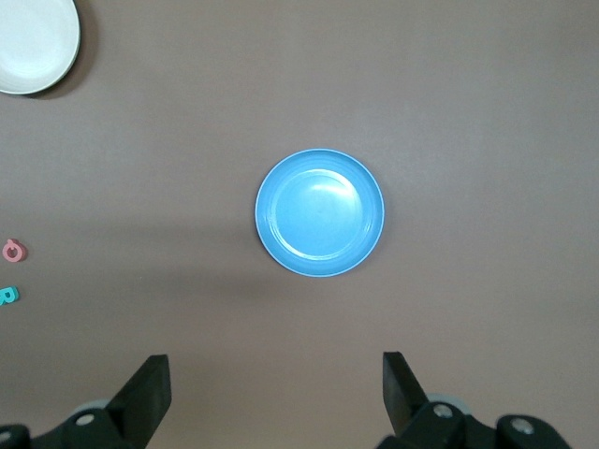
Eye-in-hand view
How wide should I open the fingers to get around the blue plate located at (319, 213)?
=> 7.9 inches.
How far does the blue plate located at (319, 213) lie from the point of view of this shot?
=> 22.6 inches.
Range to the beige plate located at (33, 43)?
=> 22.2 inches.
